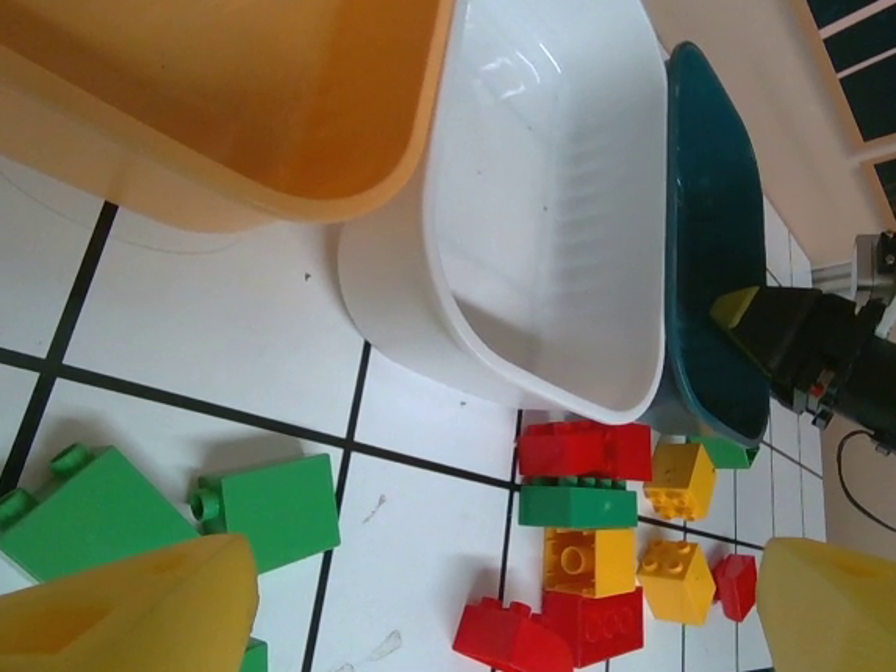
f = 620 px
**What is the two-direction offset between the gripper axis and the orange tray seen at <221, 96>, in cm?**
left by 10 and up by 5

**How far is the red lego seen at <512, 641> displaced vertically from the end effector's aim, in the end effector frame, in cm?**
down by 14

**Is the yellow lego seen at <585, 563> to your left, gripper-wise? Answer yes or no.**
no

